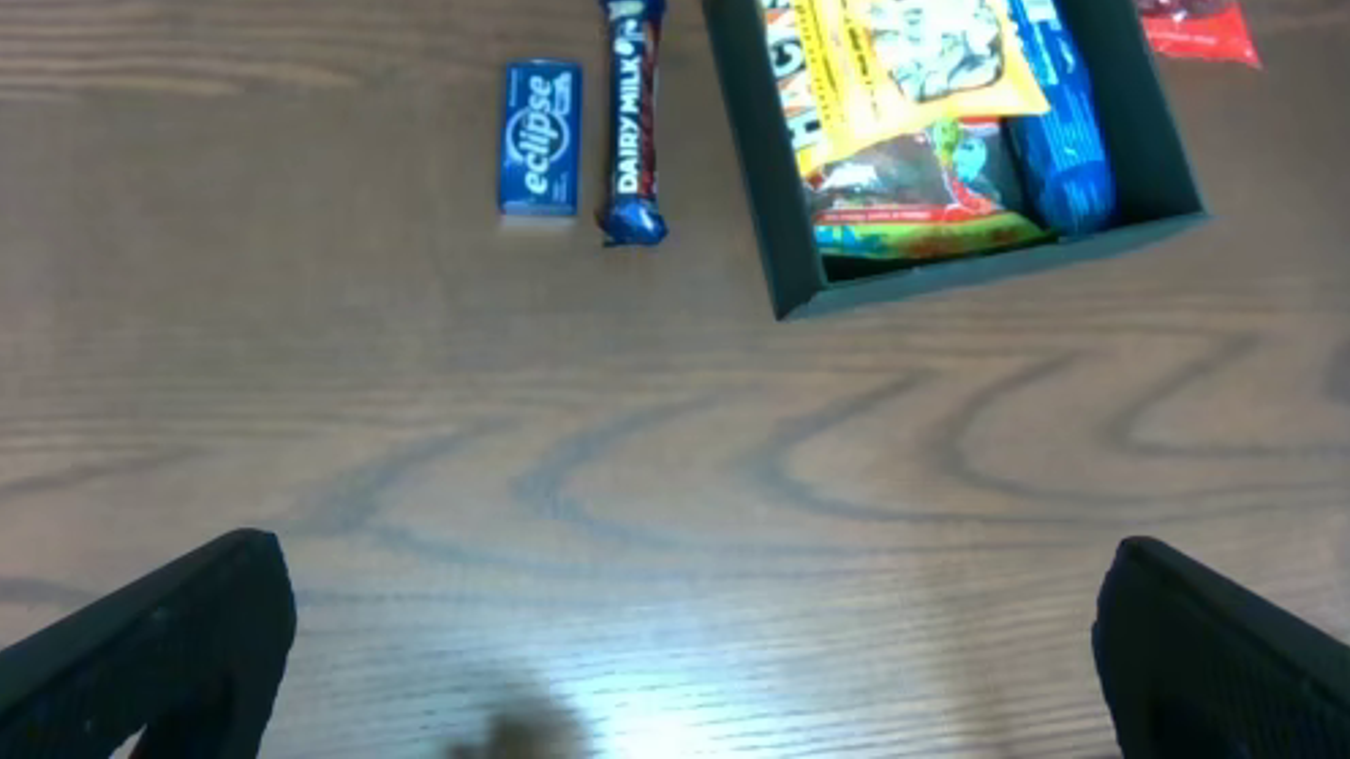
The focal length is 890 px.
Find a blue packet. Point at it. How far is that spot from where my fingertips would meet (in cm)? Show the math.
Where the fingertips would meet: at (677, 582), depth ≈ 9.5 cm
Blue packet: at (545, 82), depth ≈ 45.2 cm
Forward = object depth - fingertip depth = 45.2 - 9.5 = 35.7 cm
Right of the fingertips ≈ -7.1 cm
Down from the fingertips ≈ -12.9 cm
Straight-line distance = √(forward² + right² + down²) = √(35.7² + (-7.1)² + (-12.9)²) = 38.6 cm
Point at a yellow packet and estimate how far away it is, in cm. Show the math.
Pixel: (894, 55)
Opposite edges: (773, 71), (1004, 10)
Span in pixels = √((1004 - 773)² + (71 - 10)²) = 239 px
Actual span ≈ 12.5 cm
Depth = focal length × actual span / span in pixels = 890 × 12.5 / 239 = 46.5 cm
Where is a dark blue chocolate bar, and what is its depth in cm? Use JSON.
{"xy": [635, 6], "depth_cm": 46.3}
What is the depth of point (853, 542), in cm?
44.3
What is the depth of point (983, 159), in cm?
48.1
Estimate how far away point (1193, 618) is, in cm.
7.8
